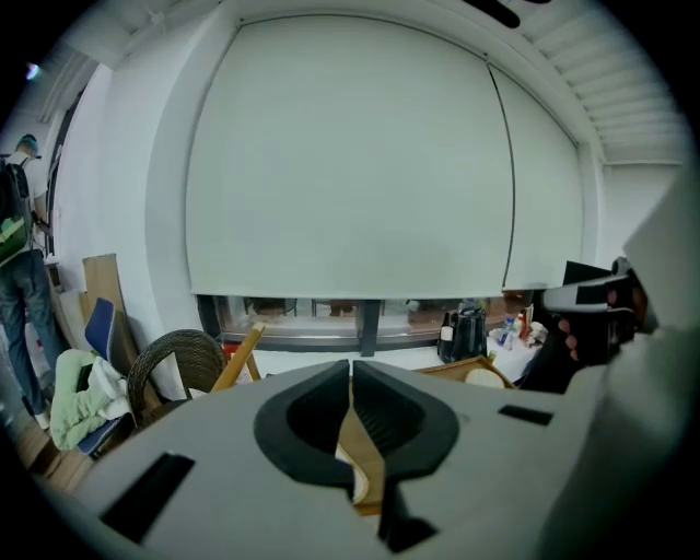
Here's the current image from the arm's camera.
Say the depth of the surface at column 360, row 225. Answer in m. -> 0.656 metres.
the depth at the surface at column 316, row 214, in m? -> 0.630 metres.
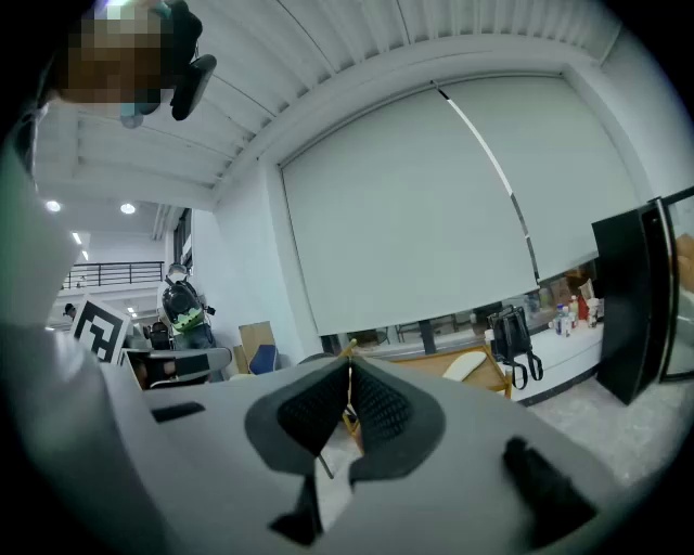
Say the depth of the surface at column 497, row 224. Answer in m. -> 0.828 metres.
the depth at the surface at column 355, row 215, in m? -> 1.252 metres.
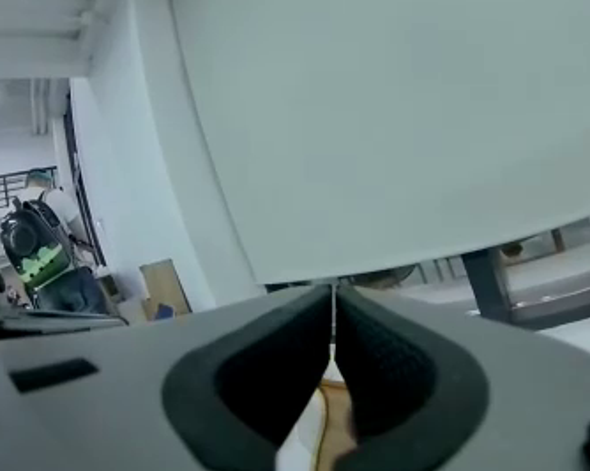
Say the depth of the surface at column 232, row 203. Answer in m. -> 1.200 metres.
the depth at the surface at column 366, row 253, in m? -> 0.832 metres.
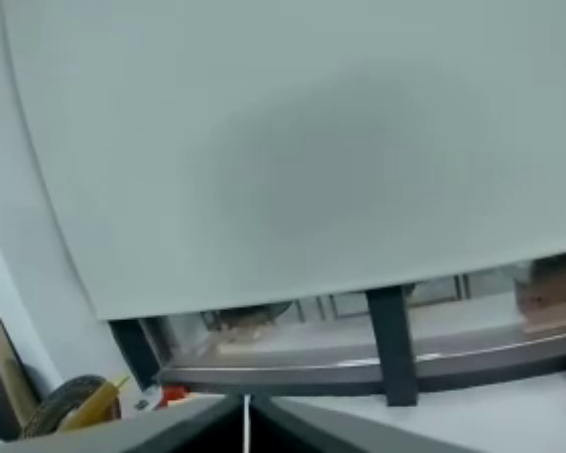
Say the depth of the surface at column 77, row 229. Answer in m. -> 0.829 metres.
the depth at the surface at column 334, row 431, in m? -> 0.076 metres.
